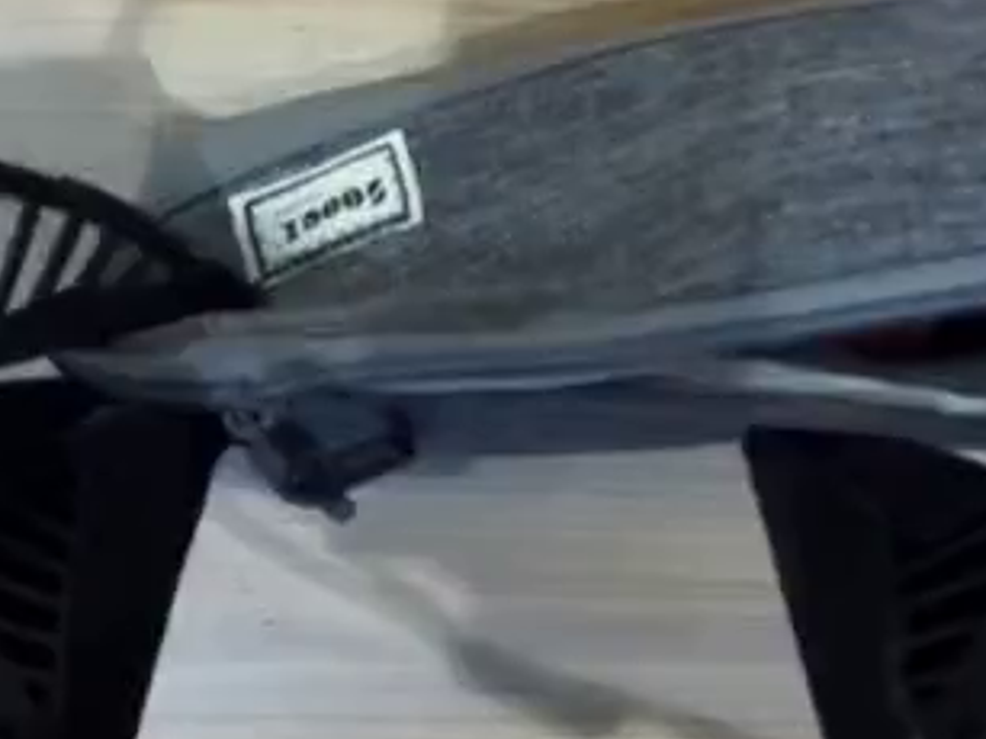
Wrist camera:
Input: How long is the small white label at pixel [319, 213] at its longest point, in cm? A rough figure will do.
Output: About 4cm
